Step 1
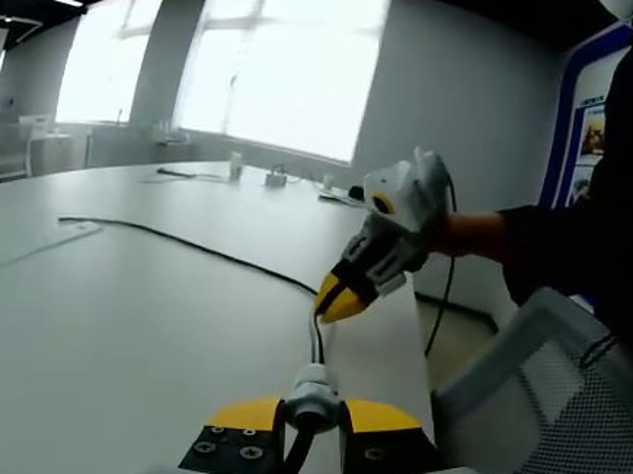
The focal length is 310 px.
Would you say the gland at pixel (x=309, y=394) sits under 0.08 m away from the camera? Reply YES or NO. NO.
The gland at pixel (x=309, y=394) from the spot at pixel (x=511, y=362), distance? I'd say 0.237 m.
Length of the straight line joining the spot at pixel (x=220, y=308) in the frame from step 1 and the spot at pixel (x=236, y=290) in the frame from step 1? Straight line: 0.057 m.
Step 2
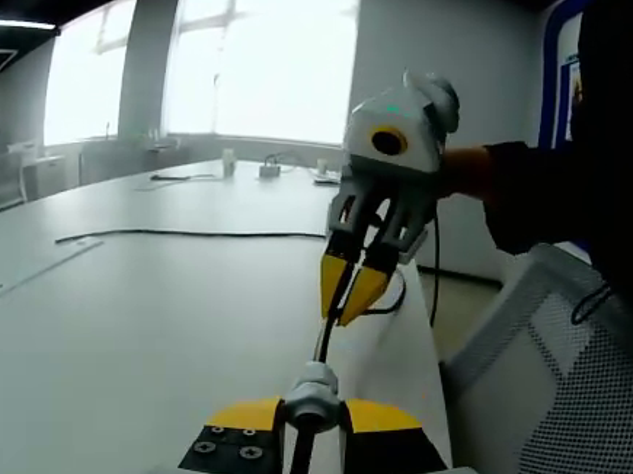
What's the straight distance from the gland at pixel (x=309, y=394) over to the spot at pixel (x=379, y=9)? Roughly 2.793 m.
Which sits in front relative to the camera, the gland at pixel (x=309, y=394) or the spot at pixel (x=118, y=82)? The gland at pixel (x=309, y=394) is closer.
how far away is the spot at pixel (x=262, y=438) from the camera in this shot About 0.075 m.
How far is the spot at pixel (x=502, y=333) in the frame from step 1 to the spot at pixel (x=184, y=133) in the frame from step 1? ~3.091 m
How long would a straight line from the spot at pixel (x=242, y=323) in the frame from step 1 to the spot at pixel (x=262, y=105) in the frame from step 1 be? Estimated: 2.565 m.
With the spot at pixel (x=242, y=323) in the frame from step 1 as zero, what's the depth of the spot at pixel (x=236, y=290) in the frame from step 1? Around 0.073 m deeper.
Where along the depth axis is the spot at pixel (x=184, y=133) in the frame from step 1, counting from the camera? 2.719 m.
